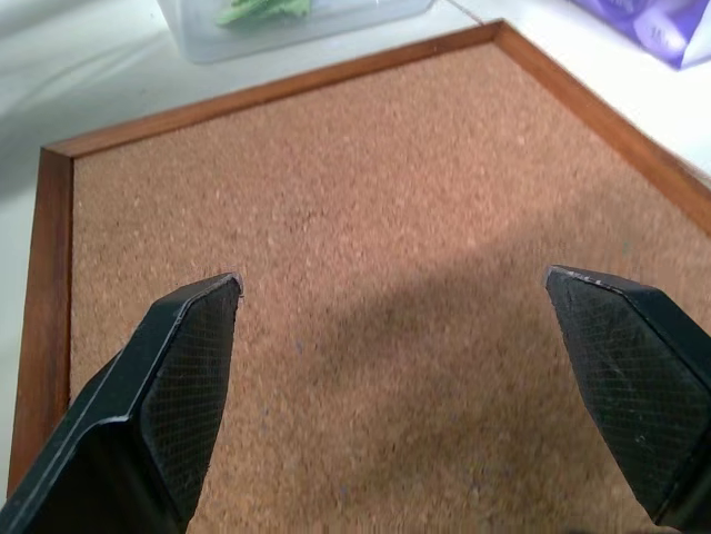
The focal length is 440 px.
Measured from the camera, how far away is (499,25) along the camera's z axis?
27.9 centimetres

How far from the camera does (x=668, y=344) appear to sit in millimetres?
63

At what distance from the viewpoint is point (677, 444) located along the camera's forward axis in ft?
0.202

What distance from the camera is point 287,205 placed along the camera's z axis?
20.7 cm

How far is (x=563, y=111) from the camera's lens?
9.12 inches

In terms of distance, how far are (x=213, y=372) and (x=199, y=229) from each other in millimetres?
133

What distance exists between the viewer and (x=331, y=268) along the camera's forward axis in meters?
0.184

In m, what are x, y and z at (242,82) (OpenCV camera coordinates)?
(-0.068, -0.117, 0.277)

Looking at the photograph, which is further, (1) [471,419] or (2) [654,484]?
(1) [471,419]

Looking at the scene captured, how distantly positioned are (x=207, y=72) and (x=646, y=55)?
0.280 meters

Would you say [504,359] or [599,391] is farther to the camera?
[504,359]

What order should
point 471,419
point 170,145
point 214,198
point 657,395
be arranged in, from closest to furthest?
point 657,395
point 471,419
point 214,198
point 170,145

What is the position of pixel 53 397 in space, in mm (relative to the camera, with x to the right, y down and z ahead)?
(-107, 48, 157)

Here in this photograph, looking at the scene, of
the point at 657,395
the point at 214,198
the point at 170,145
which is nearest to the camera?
the point at 657,395

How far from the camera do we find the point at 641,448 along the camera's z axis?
69 mm

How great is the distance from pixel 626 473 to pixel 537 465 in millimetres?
68

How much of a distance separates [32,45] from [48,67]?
0.140 ft

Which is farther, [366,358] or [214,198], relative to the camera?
[214,198]

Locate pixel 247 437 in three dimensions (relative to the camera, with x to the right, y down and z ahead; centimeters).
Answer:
(-3.4, 5.7, 14.6)

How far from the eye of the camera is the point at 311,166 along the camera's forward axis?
0.221m

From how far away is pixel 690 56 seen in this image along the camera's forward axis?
25.4 cm

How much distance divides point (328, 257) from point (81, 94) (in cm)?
22.3

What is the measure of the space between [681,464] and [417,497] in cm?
8.7
